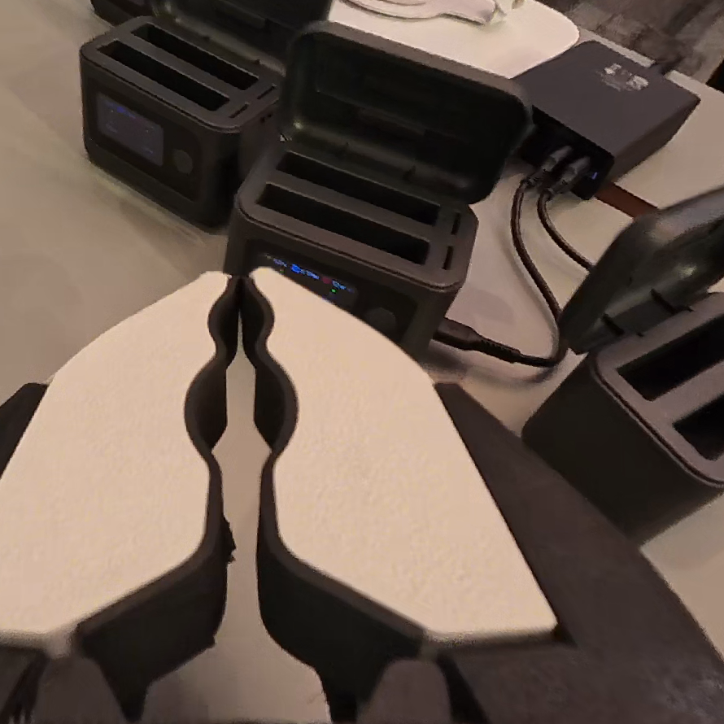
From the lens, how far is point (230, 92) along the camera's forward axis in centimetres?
23.2

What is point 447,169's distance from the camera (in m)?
0.229

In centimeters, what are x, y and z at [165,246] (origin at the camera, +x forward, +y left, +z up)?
(24.5, 7.9, 4.6)

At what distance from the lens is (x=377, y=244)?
0.217 m

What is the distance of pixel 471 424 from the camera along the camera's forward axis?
0.094 m

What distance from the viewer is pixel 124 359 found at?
9.6 cm

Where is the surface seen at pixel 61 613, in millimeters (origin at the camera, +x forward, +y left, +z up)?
(62, 30, -25)

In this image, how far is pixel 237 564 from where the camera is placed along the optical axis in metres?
0.184

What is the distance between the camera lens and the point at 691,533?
0.239 meters

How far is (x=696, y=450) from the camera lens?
190 mm

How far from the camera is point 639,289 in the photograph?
8.67 inches

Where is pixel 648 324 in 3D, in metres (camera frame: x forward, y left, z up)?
(0.221, -0.084, 0.013)
